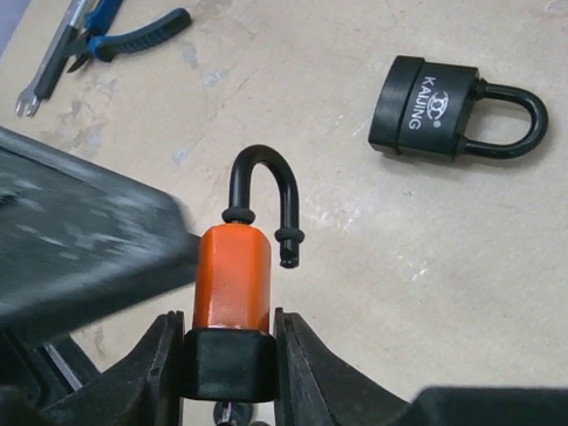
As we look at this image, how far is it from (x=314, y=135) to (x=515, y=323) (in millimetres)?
169

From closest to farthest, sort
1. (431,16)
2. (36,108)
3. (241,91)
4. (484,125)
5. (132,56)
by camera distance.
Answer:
(484,125) → (431,16) → (241,91) → (132,56) → (36,108)

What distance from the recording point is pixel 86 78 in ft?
1.60

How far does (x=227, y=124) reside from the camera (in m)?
0.39

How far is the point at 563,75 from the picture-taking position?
0.29m

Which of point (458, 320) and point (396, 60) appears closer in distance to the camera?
point (458, 320)

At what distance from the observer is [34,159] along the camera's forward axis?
0.327ft

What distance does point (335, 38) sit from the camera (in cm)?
36.3

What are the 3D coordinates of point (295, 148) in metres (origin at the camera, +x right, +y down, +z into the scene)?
(0.007, -0.045, 0.357)

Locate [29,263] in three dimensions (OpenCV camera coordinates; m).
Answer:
(-0.050, 0.010, 0.095)

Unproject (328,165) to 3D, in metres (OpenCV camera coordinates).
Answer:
(0.029, -0.031, 0.343)

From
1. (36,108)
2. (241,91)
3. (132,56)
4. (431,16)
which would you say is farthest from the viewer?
(36,108)

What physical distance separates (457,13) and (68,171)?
0.29 metres

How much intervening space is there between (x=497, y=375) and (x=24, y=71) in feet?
1.78

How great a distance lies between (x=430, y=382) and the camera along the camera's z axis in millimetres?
283

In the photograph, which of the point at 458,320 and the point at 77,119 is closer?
the point at 458,320

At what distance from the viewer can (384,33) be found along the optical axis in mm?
347

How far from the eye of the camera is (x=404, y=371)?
0.29m

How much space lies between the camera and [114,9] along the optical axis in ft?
1.59

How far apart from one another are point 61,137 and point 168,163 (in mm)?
151

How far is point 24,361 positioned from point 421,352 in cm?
33.1

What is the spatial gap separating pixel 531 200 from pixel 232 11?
10.68 inches

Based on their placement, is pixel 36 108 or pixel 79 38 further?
pixel 36 108
